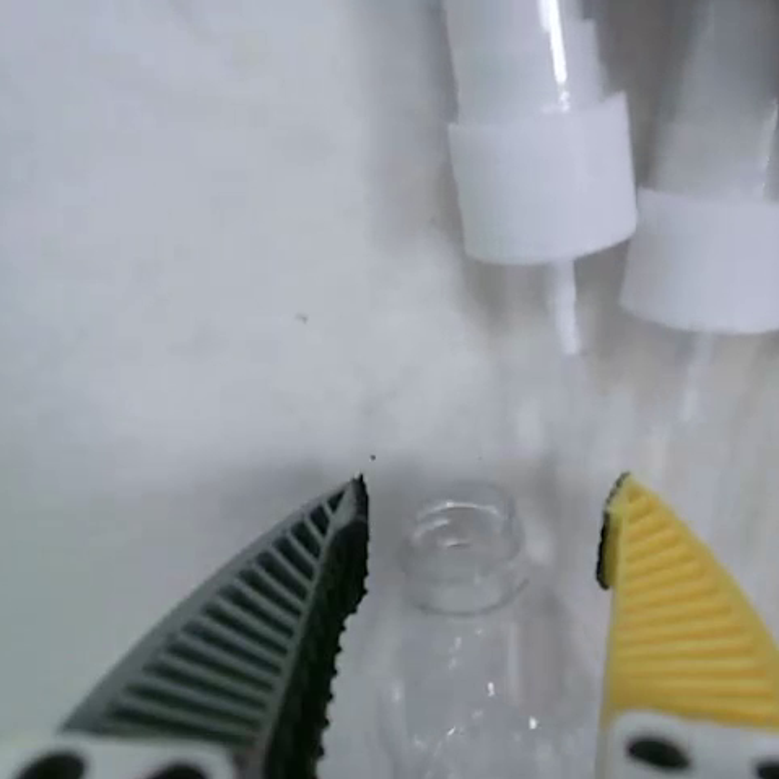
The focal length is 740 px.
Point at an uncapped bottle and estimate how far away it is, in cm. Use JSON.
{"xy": [461, 571], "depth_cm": 16.1}
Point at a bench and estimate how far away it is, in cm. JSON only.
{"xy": [103, 246], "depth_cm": 12.2}
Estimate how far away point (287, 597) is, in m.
0.10
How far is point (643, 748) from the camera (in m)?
0.08
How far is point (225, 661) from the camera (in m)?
0.09
